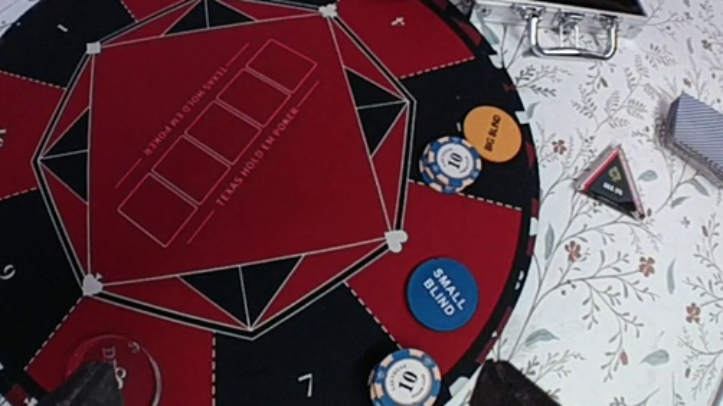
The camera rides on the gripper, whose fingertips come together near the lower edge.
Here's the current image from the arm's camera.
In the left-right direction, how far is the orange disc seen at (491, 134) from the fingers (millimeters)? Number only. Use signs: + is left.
-149
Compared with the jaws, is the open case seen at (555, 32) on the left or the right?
right
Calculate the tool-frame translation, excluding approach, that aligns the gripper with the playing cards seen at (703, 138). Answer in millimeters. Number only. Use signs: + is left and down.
-370, 56
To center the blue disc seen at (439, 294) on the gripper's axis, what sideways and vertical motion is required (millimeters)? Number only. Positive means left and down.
-92, 128
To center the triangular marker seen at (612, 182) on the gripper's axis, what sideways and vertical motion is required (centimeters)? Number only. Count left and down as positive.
-26, 9
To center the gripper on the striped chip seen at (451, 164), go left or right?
right
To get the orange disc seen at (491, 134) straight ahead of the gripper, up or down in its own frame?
down
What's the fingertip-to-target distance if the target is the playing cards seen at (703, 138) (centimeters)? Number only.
45
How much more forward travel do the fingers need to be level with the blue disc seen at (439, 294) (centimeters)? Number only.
16
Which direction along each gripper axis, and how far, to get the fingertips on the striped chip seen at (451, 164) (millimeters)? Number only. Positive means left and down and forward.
-109, 71, 235
